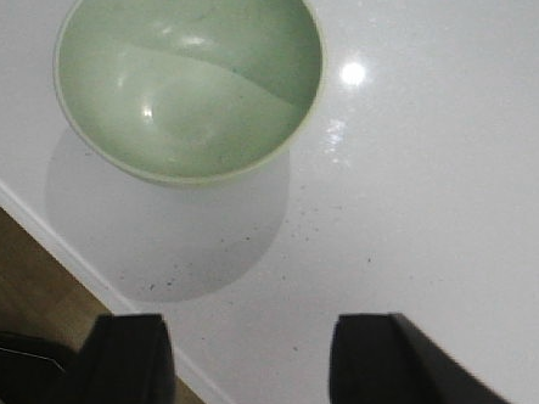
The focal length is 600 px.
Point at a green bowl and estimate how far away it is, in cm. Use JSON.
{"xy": [187, 60], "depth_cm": 34.7}
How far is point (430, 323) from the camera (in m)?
0.31
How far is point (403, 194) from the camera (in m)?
0.34
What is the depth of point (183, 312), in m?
0.31
